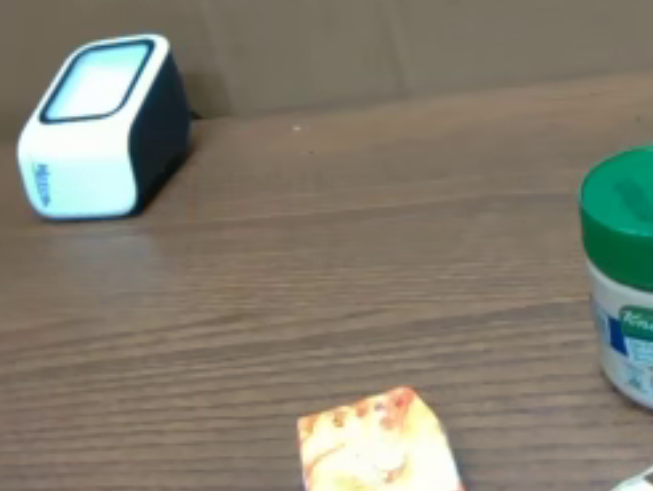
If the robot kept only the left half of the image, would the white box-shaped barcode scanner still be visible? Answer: yes
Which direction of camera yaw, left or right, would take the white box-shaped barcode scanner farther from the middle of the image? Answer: right
